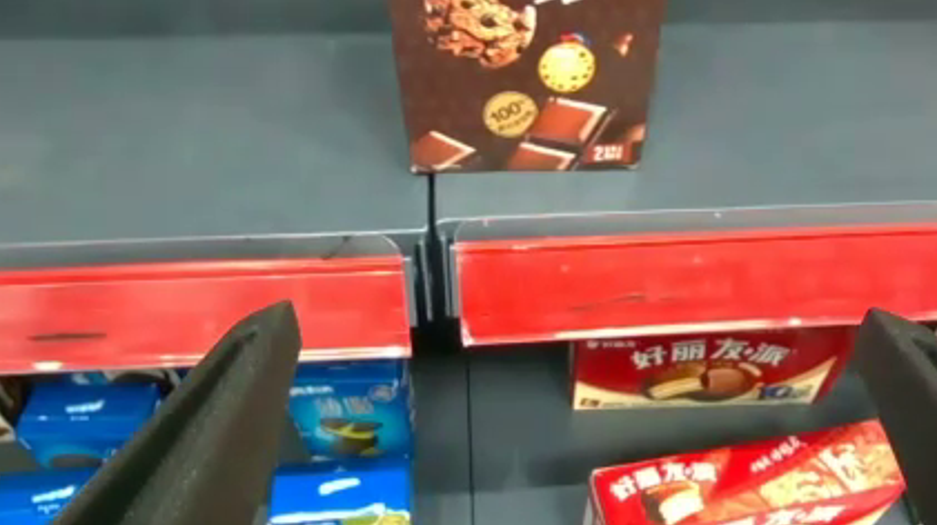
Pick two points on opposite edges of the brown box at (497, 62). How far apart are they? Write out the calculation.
Actual size: about 9.6 cm
Opposite edges: (397, 62), (655, 62)
Apparent size = 655 - 397 = 258 px
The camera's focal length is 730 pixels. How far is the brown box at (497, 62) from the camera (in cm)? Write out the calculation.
Distance = focal length * actual size / apparent size = 730 * 9.6 / 258 = 27.2 cm
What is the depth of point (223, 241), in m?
0.273
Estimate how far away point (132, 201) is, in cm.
28.2
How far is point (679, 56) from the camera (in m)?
0.361
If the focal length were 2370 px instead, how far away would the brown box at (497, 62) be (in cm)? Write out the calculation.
Distance = focal length * actual size / apparent size = 2370 * 9.6 / 258 = 88.2 cm
